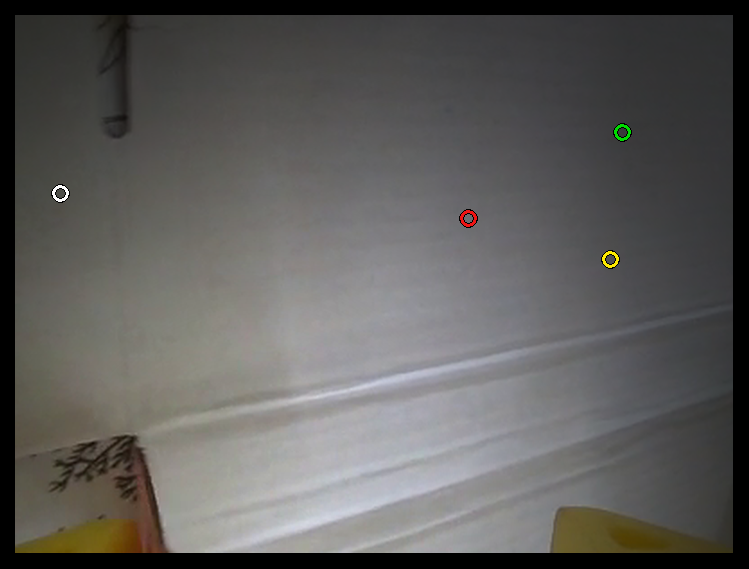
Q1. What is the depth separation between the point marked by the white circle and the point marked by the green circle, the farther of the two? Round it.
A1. 7 cm

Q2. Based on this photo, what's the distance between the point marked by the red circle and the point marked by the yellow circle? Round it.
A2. 5 cm

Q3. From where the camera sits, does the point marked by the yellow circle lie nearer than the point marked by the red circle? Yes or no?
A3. no

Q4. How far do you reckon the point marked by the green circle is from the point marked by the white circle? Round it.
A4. 12 cm

